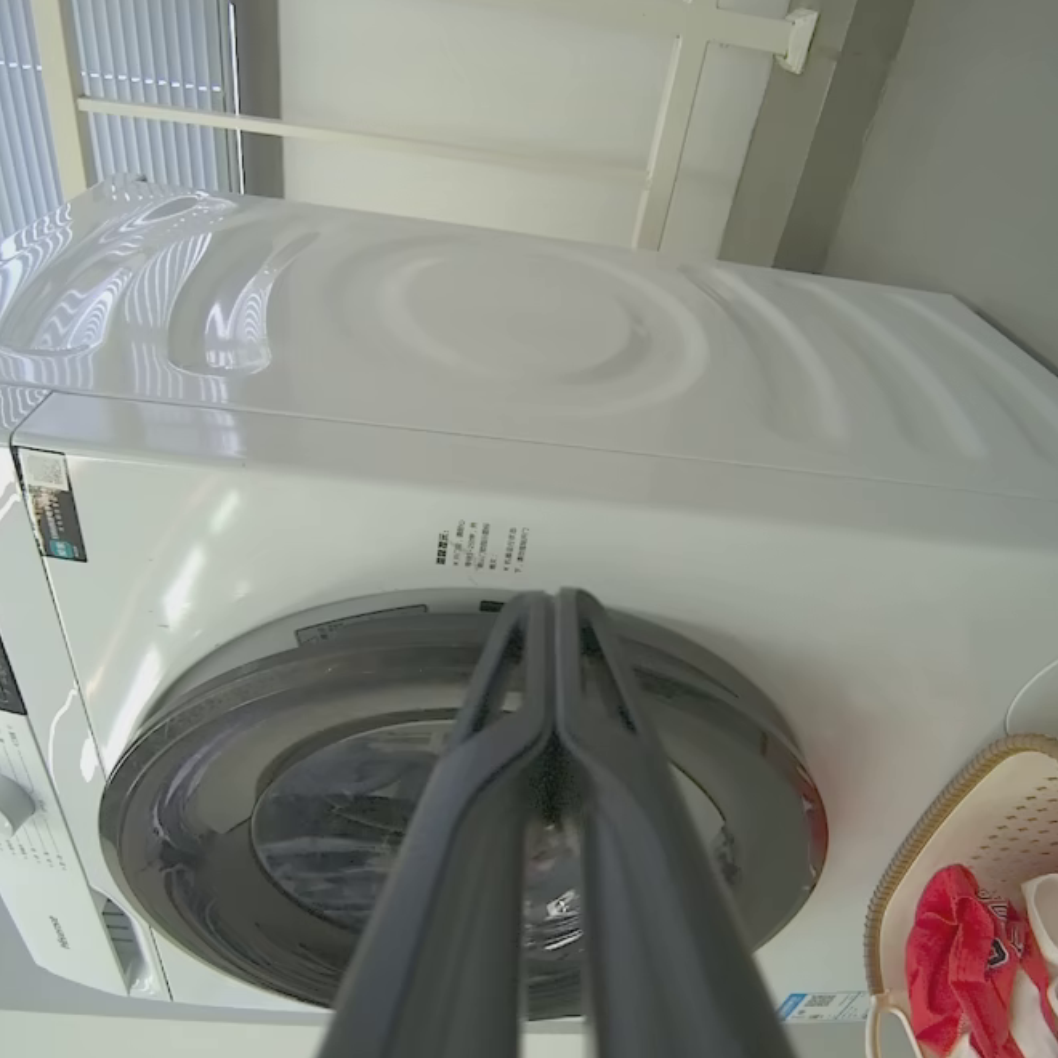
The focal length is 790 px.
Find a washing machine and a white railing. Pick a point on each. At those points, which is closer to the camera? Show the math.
Washing machine: pixel (204, 457), depth ~ 40.8 cm
White railing: pixel (690, 16), depth ~ 109.2 cm
Depths: 40.8 < 109.2
Closer to the camera: washing machine
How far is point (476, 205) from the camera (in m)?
1.318
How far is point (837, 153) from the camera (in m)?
1.061
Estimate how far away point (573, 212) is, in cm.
133.4
